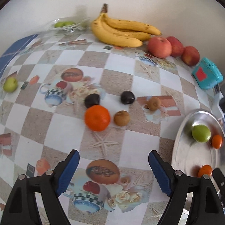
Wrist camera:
**Question:** Say the depth of the surface at (181, 44).
**Answer:** About 25.2 centimeters

**Question:** Along the viewing direction, how far away is the surface at (57, 41)?
**Answer:** About 27.5 centimeters

**Question:** The surface at (43, 46) closer than 50 centimeters to the lens? Reply YES or NO.
**Answer:** YES

**Question:** I'm trying to figure out if the surface at (190, 108) or the surface at (68, 204) is closer to the camera. Which?
**Answer:** The surface at (68, 204)

